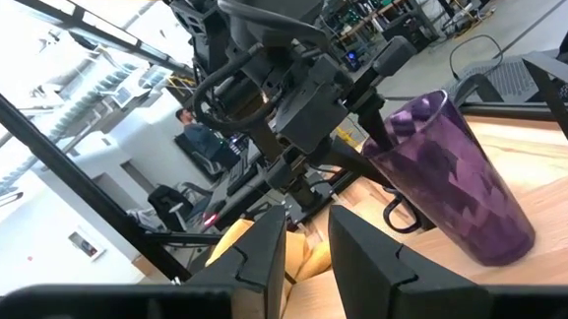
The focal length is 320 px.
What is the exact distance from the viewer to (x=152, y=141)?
16.095ft

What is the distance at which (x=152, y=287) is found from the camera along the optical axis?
3.4 centimetres

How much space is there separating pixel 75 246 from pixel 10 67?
8.909 feet

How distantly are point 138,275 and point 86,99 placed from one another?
2.80m

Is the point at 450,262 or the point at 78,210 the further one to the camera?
the point at 78,210

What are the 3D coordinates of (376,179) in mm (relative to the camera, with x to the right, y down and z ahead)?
(97, 21, 333)

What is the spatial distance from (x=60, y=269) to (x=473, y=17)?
6.75 metres

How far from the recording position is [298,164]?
0.32 meters

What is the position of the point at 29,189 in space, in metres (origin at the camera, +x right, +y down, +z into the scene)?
(-3.792, 0.445, 4.618)

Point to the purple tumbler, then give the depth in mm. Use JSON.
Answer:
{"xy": [461, 180], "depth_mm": 271}

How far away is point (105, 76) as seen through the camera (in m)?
4.47

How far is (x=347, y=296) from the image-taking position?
0.09 m

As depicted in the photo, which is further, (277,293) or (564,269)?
(564,269)

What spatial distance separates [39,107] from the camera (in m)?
4.09

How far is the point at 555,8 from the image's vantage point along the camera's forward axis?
110.48 inches

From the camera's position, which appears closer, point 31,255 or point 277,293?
point 277,293

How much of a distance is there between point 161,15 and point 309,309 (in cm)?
484.6

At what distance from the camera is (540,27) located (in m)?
2.71
